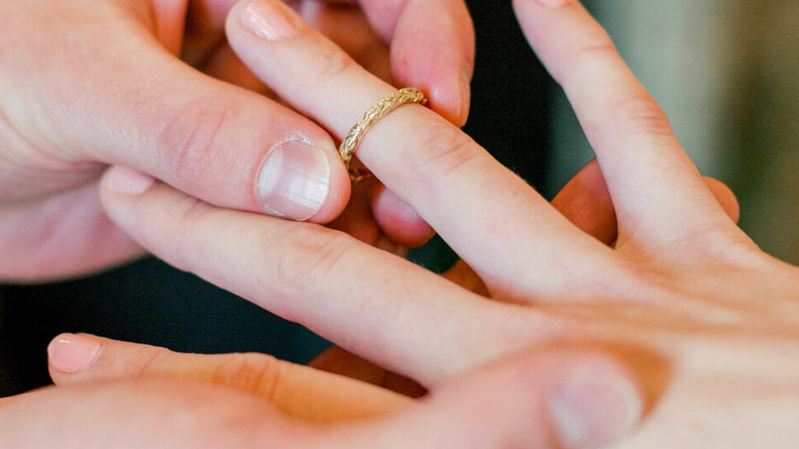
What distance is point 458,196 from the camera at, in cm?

30

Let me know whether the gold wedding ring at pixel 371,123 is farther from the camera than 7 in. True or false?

true

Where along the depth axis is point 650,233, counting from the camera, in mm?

304

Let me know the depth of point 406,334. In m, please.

0.28

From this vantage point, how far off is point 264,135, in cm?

30

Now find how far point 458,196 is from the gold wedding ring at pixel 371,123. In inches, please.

1

